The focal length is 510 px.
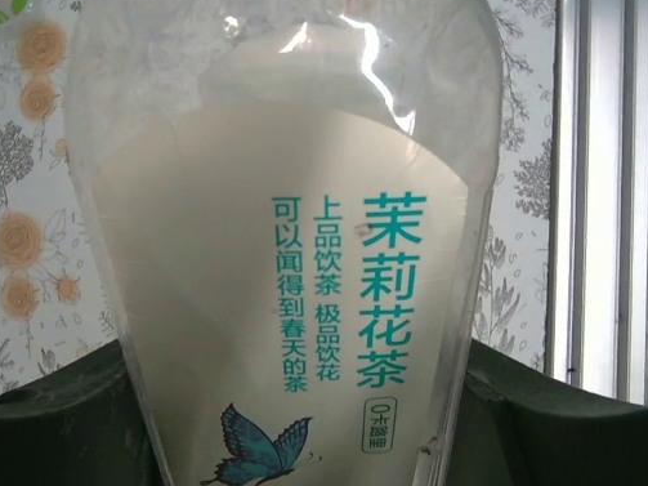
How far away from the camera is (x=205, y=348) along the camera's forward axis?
0.064 m

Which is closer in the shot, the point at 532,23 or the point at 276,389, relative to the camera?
the point at 276,389

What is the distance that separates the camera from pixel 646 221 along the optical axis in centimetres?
34.3

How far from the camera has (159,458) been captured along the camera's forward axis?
82 millimetres

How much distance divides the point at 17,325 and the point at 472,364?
36.9cm

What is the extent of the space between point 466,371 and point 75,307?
0.339 metres

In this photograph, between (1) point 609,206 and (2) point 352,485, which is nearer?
(2) point 352,485

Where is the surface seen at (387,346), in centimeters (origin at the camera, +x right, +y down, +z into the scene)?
(0.8, 1.3, 6.4)

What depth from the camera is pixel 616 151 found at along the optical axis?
0.346 meters

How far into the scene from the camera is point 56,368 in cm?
35.6

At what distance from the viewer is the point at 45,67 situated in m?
0.364

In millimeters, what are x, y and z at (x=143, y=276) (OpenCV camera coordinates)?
(-22, 4, 61)

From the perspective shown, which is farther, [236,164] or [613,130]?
[613,130]

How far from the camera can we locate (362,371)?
65mm

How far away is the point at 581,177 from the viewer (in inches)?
13.62

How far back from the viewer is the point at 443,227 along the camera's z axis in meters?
0.059

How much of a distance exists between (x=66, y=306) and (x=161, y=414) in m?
0.330

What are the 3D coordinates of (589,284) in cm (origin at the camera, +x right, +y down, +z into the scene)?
(17.6, 2.7, 34.3)

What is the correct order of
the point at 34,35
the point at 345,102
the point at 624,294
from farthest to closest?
the point at 34,35, the point at 624,294, the point at 345,102

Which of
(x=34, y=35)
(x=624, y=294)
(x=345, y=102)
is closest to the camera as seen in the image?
(x=345, y=102)

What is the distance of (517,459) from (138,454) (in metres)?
0.061

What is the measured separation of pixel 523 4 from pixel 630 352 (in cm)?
24.5

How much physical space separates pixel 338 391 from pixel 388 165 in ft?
0.099
